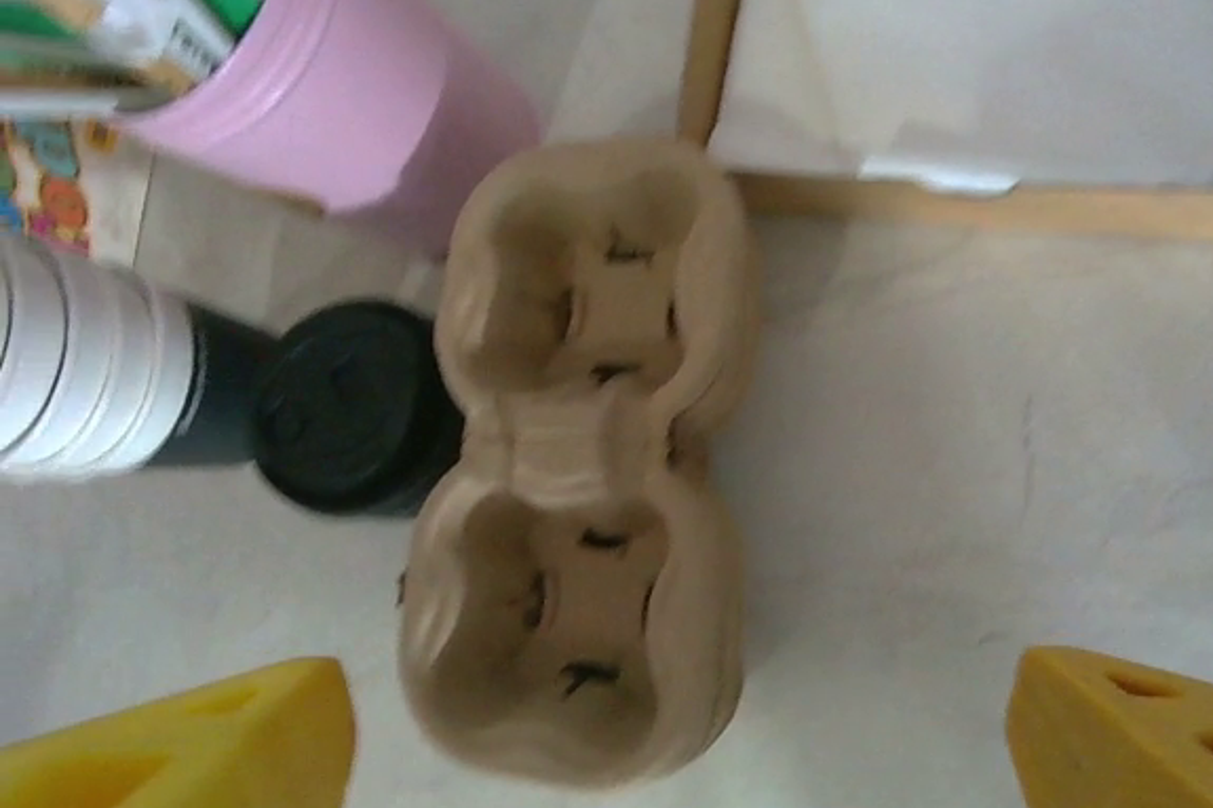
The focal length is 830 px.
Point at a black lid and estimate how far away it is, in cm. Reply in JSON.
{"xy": [349, 406], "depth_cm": 31.2}
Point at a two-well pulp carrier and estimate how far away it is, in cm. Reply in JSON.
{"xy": [581, 469], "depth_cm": 26.8}
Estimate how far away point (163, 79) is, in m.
0.252
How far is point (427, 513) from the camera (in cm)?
28.5
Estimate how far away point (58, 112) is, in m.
0.258
